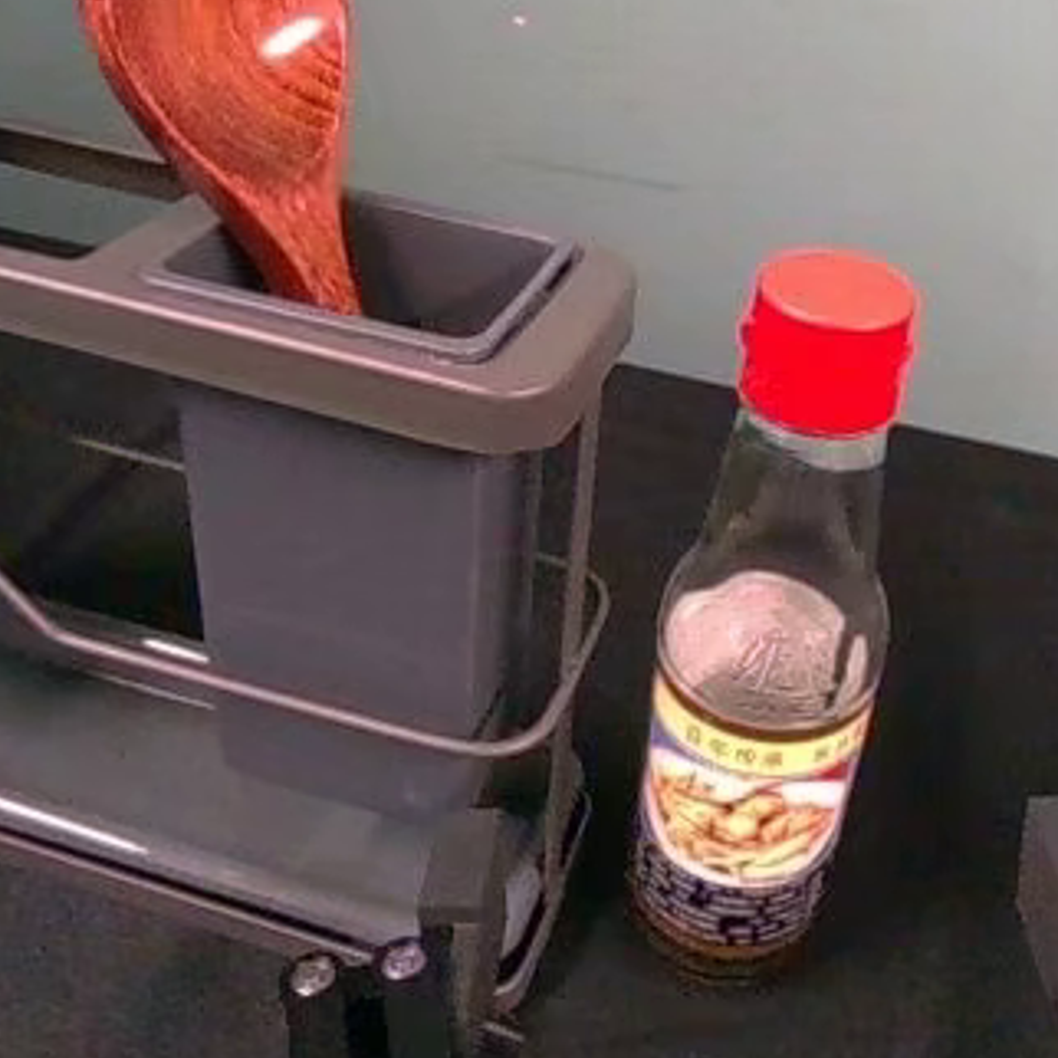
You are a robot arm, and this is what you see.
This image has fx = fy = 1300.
**Question:** Hey, how wide's the bottle near (777,612), in cm? Leave out the unit.
**Answer:** 4.3

**Question:** Looking at the picture, what's the actual width of the red cap near (826,333), in cm? Leave out the unit.
**Answer:** 2.9

